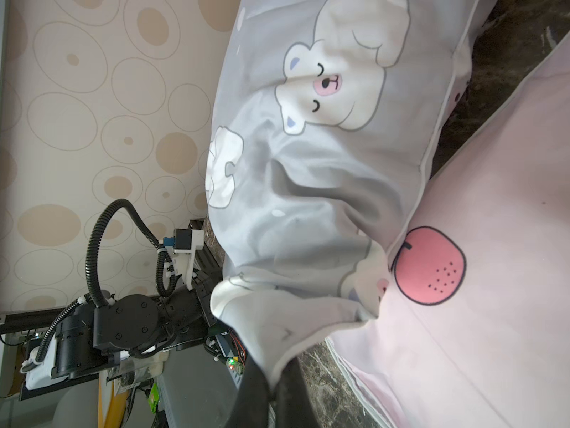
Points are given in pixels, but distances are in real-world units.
Please estimate how far point column 301, row 111 lies from point column 86, row 332.

0.377 metres.

Distance from camera: which is greater, point column 106, row 280 or point column 86, row 332?

Point column 106, row 280.

How far away does point column 174, row 221 sit from the point where this was shot?

0.683 metres.

Give me the range from the camera to point column 153, row 70.

0.488 metres.

For this image, is point column 190, row 138 less than 1.4 metres away from the camera? Return a boolean.

True

Which one's further back, point column 301, row 111 or point column 8, row 179?

Point column 8, row 179.

